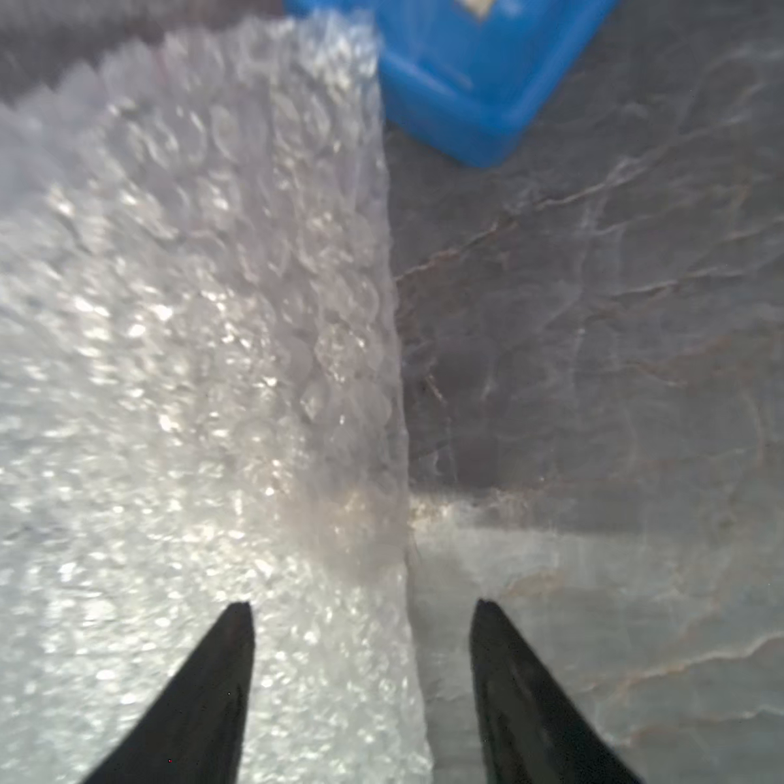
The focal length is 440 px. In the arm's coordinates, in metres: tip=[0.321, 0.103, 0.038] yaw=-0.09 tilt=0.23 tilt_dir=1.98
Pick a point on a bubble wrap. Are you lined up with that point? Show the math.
Bubble wrap: pixel (65, 423)
Where the gripper would land: (371, 550)
Gap right in the image ≈ -0.084 m
Gap up in the image ≈ 0.032 m
Image right, in the arm's axes = (cos(yaw), sin(yaw)) = (cos(-0.09), sin(-0.09)) = (0.996, -0.090)
Image up, in the arm's axes = (-sin(yaw), cos(yaw)) = (0.090, 0.996)
Move = gap right × image right + gap up × image up = -0.084 × (0.996, -0.090) + 0.032 × (0.090, 0.996) = (-0.081, 0.039) m
New position = tip + move = (0.321, 0.103) + (-0.081, 0.039) = (0.240, 0.142) m
Length of the move = √((-0.081)² + 0.039²) = 0.090 m
Lined up (within 0.02 m)? 0.090 ≥ 0.02, so no
